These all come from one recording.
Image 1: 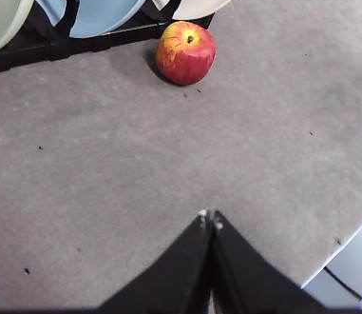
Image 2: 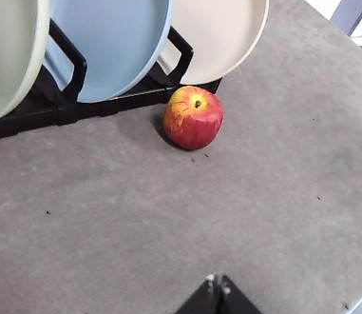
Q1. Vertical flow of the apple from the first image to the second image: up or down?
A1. Down.

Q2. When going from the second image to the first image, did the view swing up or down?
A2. Down.

